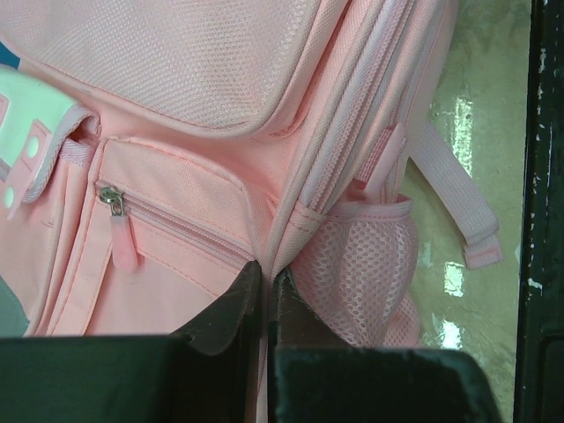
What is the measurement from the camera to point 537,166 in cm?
26.1

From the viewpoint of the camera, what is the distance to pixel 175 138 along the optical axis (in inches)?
6.26

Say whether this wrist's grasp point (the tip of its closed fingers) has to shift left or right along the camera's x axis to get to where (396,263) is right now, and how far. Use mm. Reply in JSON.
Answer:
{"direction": "right", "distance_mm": 60}

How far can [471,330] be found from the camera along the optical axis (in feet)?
0.909

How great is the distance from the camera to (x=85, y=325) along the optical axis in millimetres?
203

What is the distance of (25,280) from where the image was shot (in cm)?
21.5

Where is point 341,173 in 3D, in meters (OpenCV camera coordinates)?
(0.019, -0.015, 0.124)

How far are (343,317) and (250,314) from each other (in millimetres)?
77

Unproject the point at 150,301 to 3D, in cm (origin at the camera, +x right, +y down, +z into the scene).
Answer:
(-7.1, 4.5, 17.8)

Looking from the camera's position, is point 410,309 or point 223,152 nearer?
point 223,152

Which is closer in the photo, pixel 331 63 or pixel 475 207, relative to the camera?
pixel 331 63

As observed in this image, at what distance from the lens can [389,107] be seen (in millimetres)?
120

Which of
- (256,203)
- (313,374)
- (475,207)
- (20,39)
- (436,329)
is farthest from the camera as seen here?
(436,329)

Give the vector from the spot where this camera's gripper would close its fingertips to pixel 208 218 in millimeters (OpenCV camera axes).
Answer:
(-26, -23, 2)

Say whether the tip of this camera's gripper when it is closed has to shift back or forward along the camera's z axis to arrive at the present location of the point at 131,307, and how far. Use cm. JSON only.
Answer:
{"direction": "forward", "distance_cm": 3.7}

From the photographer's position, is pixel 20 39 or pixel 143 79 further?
pixel 20 39

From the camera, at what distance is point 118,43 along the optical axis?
0.151m

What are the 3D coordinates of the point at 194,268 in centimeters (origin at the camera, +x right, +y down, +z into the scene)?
(-4.4, 2.5, 16.1)

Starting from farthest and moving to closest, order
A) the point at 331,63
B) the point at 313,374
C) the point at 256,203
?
the point at 256,203
the point at 331,63
the point at 313,374

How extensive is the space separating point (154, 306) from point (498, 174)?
0.265 meters

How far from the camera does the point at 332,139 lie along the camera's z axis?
0.117 metres

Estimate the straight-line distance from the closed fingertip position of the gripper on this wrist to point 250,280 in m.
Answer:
0.029

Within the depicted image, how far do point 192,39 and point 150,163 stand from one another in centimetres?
5.8

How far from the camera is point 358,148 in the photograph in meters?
0.123

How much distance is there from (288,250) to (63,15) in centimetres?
16.1

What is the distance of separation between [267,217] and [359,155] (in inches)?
1.76

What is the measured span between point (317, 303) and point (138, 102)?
118 mm
